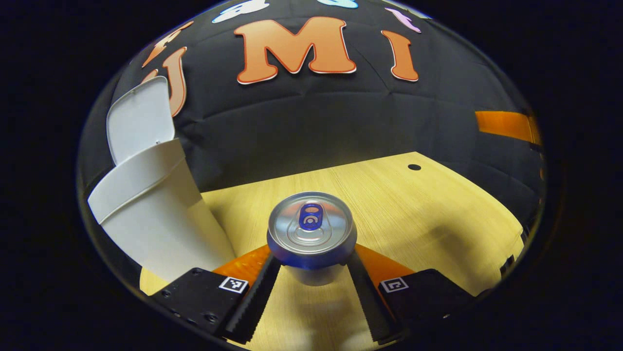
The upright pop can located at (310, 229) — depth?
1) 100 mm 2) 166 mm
1
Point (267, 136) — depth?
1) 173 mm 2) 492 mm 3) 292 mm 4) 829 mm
2
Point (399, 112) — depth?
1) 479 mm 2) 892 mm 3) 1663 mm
1
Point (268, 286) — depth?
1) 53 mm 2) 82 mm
2
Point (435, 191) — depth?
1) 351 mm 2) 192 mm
1
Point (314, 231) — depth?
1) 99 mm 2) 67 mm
1
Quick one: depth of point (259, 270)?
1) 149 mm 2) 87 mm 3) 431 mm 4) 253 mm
2
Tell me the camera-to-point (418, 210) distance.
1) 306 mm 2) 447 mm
1
